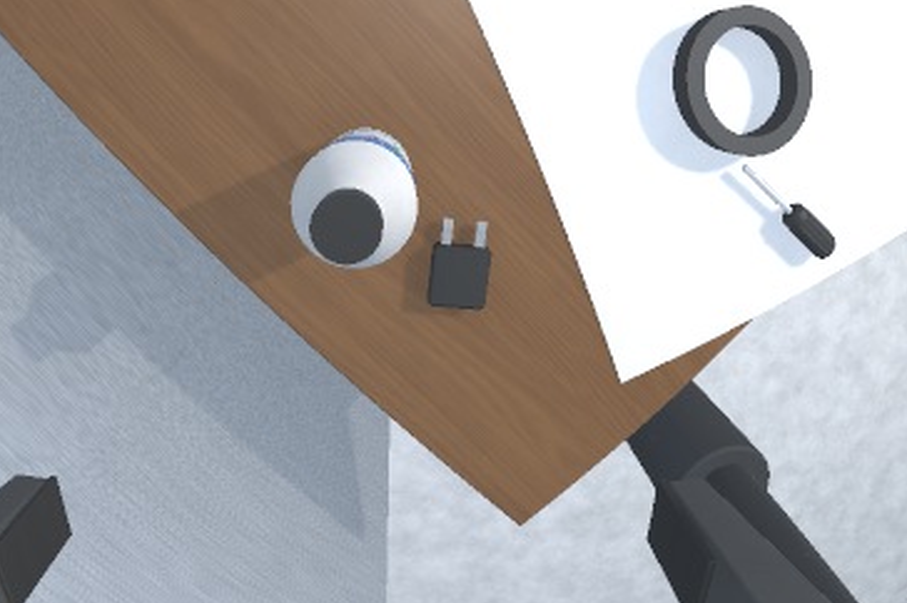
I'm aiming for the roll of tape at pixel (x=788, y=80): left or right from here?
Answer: Right.
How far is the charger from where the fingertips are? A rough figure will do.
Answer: 33 centimetres.
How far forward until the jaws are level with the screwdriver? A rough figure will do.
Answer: 32 centimetres.
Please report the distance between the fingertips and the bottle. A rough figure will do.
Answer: 17 centimetres.
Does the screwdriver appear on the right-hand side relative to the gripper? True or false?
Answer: True.
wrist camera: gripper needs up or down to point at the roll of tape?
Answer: Up.
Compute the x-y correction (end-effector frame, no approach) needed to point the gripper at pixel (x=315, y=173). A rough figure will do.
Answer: Left 3 centimetres and up 4 centimetres.
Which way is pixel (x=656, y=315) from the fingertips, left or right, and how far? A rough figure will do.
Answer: Right 19 centimetres.
